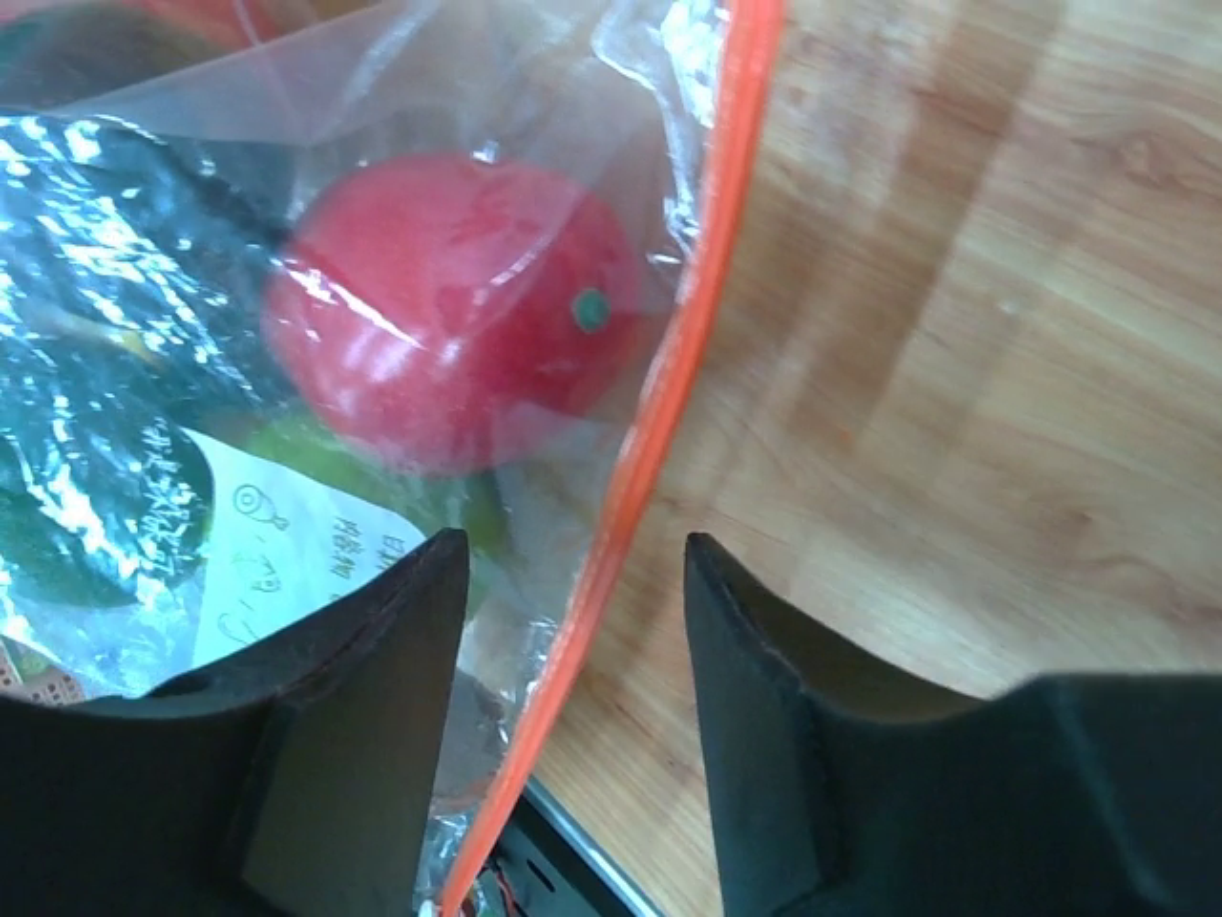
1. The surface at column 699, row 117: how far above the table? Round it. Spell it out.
Two centimetres.
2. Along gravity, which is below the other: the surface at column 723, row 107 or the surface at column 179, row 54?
The surface at column 723, row 107.
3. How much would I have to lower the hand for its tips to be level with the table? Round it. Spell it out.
Four centimetres.
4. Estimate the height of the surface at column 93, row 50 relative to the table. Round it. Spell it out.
Eight centimetres.
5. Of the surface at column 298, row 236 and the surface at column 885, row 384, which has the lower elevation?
The surface at column 885, row 384.
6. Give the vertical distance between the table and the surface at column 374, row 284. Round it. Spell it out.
Six centimetres.
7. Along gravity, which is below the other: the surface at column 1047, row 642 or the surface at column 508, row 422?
The surface at column 1047, row 642.
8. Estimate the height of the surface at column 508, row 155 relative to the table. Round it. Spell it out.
Four centimetres.
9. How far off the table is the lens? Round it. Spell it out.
Thirteen centimetres.
